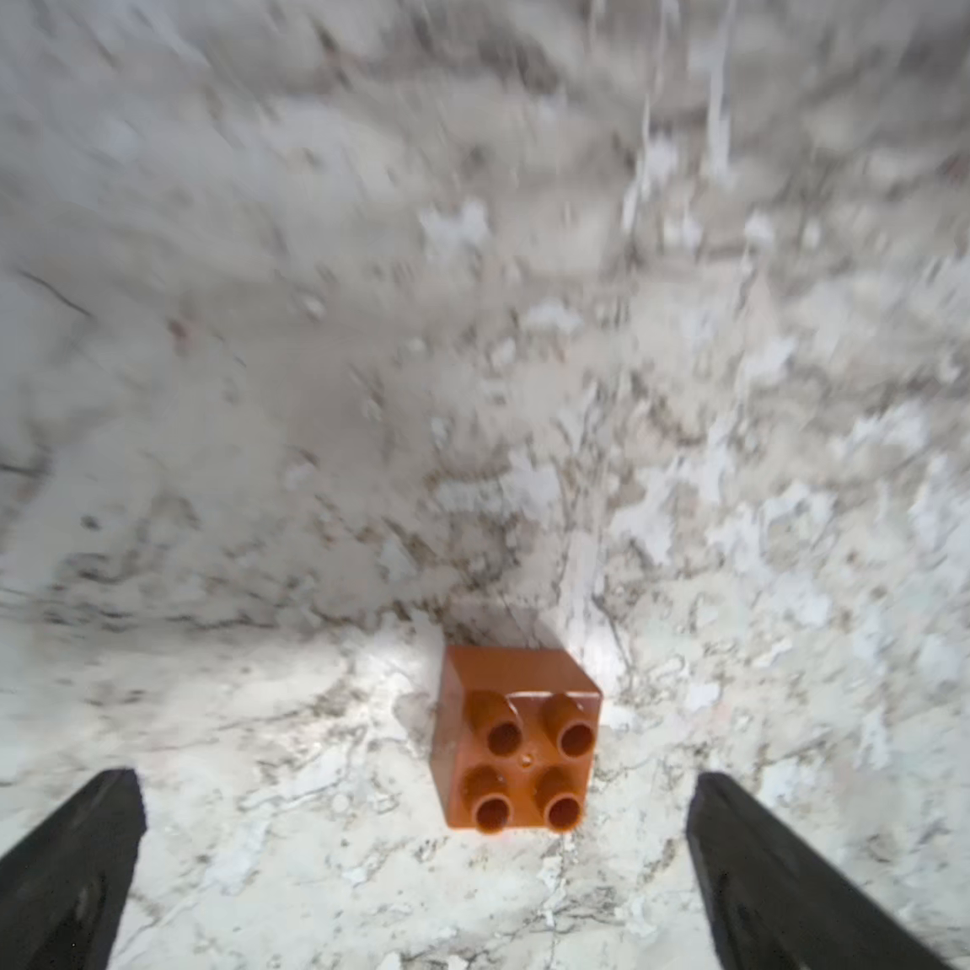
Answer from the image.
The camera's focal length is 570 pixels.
Q: am i left of the orange brick
(yes/no)
A: yes
